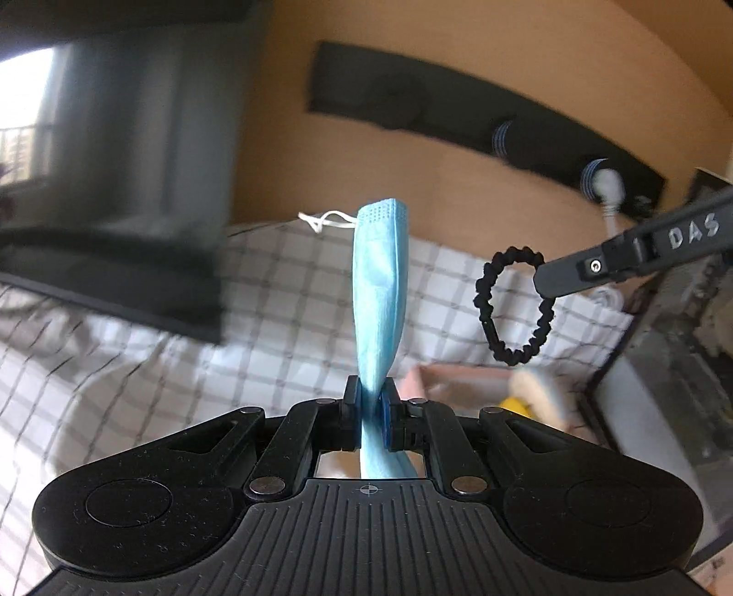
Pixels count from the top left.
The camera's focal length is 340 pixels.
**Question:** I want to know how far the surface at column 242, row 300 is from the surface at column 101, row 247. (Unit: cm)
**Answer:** Roughly 18.1 centimetres

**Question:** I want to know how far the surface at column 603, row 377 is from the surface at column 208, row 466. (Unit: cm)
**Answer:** Roughly 51.9 centimetres

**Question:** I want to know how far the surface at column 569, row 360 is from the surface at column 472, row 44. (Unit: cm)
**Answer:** Roughly 44.4 centimetres

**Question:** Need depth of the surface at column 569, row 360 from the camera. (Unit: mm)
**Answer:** Roughly 448 millimetres

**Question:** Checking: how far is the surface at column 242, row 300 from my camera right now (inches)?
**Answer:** Roughly 15.5 inches

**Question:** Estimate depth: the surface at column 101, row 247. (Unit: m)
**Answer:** Roughly 0.259 metres

